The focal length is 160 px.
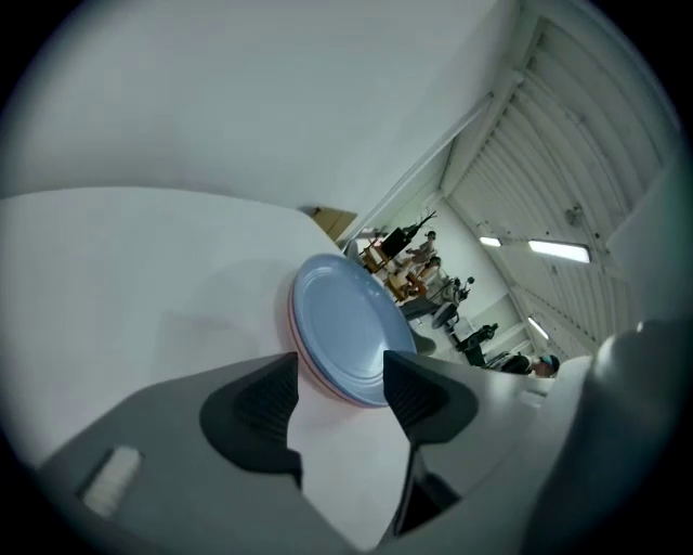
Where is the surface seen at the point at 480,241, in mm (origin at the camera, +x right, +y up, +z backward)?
(4100, 1028, -4028)

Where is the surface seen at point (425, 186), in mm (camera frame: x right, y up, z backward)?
(1625, 1771, -2845)

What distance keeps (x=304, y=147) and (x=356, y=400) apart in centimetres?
64.0

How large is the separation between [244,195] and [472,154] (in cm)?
315.4

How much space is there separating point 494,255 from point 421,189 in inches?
128.44

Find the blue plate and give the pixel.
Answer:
(347, 330)

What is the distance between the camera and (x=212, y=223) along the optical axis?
225 millimetres

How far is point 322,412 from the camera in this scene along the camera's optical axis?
0.519 feet

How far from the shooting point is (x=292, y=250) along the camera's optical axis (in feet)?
1.074

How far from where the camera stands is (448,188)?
3.495m

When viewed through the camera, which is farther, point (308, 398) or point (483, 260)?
point (483, 260)

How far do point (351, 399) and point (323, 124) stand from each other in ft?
2.175

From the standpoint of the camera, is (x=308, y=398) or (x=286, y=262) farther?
(x=286, y=262)

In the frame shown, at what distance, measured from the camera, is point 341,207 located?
978mm

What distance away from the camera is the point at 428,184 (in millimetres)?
2853

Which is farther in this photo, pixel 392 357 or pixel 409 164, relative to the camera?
pixel 409 164

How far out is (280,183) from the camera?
0.507m

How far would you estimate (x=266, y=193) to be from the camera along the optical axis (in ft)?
1.636
